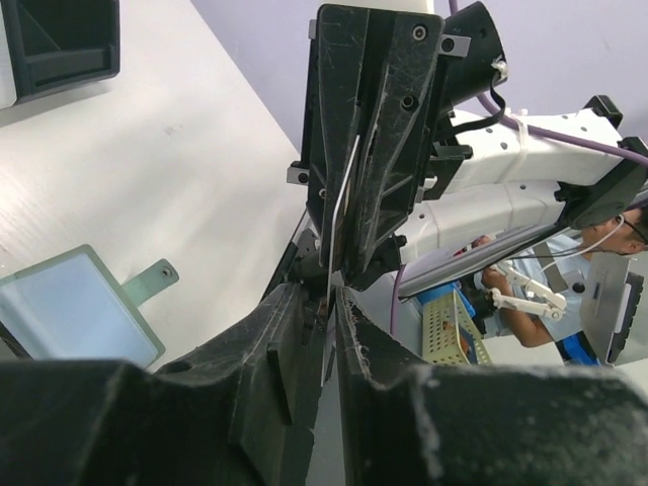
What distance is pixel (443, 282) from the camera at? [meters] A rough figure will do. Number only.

0.82

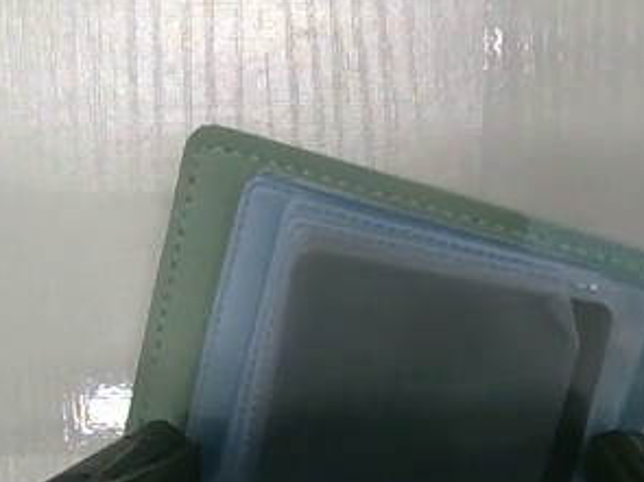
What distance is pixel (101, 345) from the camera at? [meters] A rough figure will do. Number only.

0.16

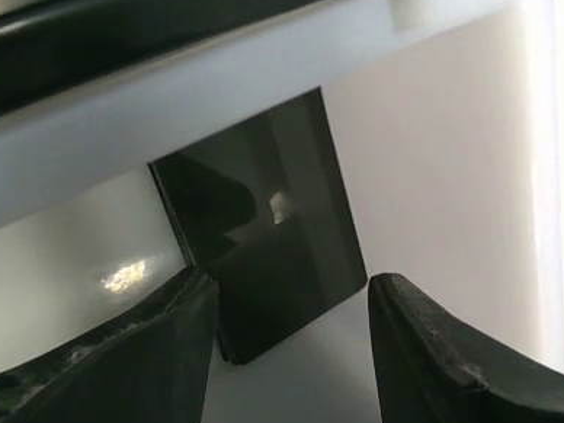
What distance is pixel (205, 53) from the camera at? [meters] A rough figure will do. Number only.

0.07

